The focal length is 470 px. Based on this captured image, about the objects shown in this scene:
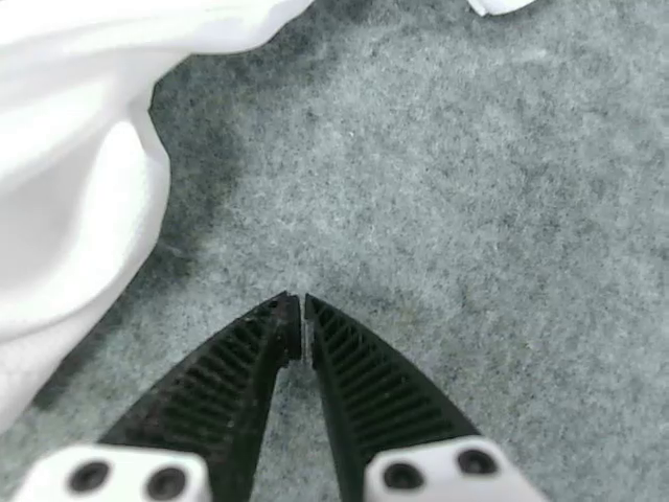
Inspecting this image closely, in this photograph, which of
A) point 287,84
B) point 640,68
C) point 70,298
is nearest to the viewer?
point 70,298

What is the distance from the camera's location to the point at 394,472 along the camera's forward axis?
7.5 cm

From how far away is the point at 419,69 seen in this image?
0.144 meters

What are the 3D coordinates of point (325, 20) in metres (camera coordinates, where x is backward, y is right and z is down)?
(-0.139, -0.001, -0.065)

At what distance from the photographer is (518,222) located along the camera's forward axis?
151mm

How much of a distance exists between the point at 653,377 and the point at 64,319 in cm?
17.9

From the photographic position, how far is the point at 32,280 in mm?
96

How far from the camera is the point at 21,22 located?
8.4 cm

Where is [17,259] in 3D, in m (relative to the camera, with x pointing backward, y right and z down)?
(-0.092, -0.060, 0.003)

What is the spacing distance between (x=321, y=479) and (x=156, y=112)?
11.4 centimetres

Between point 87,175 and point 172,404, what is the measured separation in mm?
49

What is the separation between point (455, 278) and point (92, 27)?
0.372ft

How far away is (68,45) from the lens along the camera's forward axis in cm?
8.7

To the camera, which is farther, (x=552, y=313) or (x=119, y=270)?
(x=552, y=313)

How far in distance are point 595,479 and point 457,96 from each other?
0.132 m

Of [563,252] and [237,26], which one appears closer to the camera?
[237,26]

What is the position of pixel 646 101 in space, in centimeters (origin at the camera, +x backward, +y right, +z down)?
(-16.0, 10.7, -4.8)

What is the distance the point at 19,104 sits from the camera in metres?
0.086

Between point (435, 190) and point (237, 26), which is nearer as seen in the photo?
point (237, 26)

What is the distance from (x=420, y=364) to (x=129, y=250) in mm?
90

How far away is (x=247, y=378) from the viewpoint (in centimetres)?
10.0

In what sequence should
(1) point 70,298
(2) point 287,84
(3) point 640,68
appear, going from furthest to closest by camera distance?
(3) point 640,68 > (2) point 287,84 > (1) point 70,298

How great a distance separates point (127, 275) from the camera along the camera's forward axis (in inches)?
4.25
